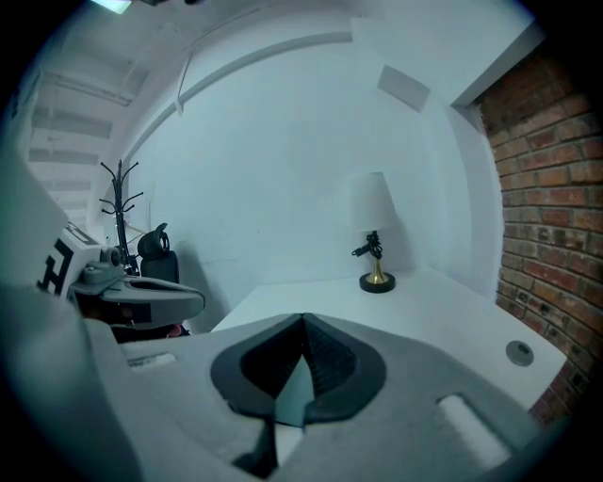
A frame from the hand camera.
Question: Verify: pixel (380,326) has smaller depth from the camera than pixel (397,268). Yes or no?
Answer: Yes.

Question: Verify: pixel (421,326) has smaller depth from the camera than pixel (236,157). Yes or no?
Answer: Yes.

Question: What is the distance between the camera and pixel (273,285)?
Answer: Approx. 65.4 cm.

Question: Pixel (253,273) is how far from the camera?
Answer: Approx. 69.2 cm.

